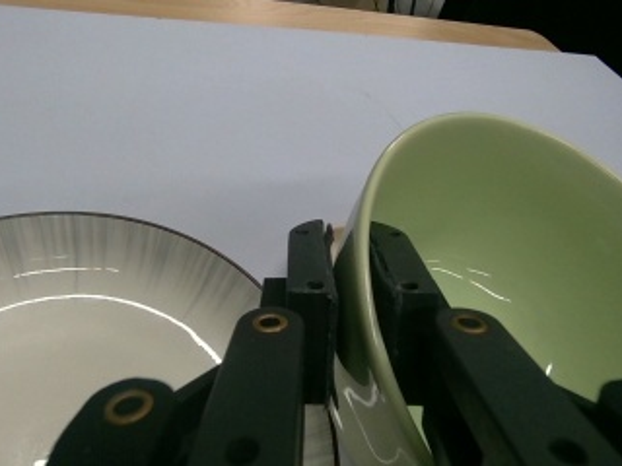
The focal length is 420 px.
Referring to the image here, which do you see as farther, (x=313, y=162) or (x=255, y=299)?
(x=313, y=162)

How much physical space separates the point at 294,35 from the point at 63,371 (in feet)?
1.06

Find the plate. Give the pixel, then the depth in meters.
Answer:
(35,321), 0.158 meters

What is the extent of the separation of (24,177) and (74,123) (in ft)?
0.15

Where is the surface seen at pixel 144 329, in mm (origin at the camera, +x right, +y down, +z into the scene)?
(-67, 39, 168)

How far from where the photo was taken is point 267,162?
10.31 inches

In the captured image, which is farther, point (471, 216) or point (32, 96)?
point (32, 96)

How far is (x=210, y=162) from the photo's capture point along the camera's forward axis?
247 millimetres

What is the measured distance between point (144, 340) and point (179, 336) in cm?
1.3

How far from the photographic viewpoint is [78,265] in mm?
167

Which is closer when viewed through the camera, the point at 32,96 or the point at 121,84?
the point at 32,96

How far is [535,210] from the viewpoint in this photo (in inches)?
5.17

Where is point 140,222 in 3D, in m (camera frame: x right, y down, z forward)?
(-0.070, -0.004, 0.170)

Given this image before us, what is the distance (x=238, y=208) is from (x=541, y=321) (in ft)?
0.50

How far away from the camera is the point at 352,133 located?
308 millimetres

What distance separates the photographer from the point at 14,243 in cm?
15.7

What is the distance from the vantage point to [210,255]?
0.17 m

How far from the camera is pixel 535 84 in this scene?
47.4cm
